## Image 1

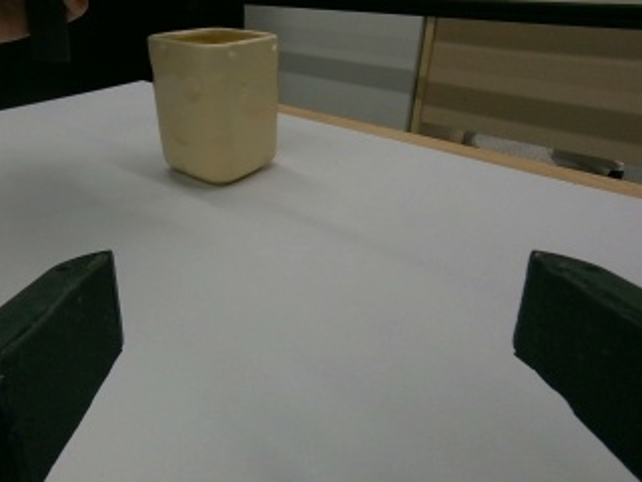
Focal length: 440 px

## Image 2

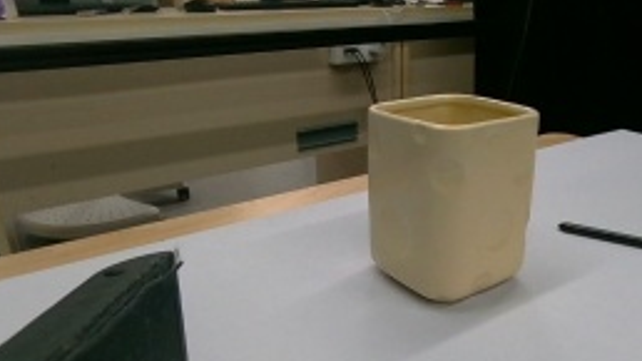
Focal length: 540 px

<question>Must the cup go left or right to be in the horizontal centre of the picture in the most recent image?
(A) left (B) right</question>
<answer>(A)</answer>
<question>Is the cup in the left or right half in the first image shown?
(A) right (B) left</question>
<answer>(B)</answer>
